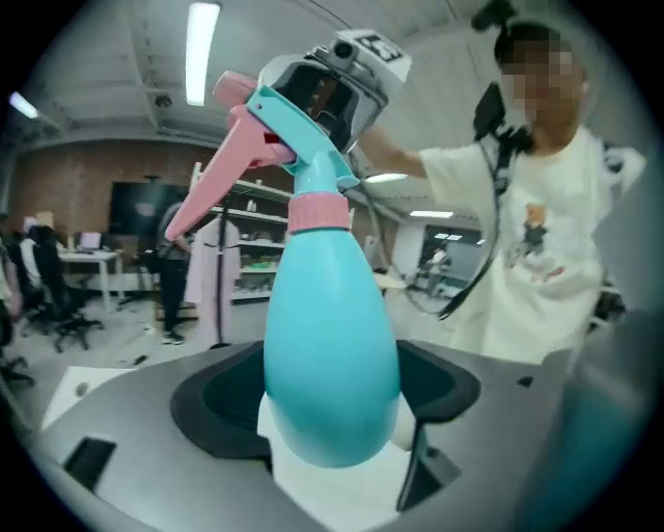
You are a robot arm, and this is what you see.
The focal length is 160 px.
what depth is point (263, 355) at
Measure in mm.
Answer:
67 millimeters.
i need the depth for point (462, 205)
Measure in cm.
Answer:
31.7 centimeters.
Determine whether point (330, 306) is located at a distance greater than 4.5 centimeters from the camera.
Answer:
Yes.
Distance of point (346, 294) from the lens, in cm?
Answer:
6.3 centimeters.
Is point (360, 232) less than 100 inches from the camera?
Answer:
No.
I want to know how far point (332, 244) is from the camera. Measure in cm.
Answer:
7.0 centimeters.
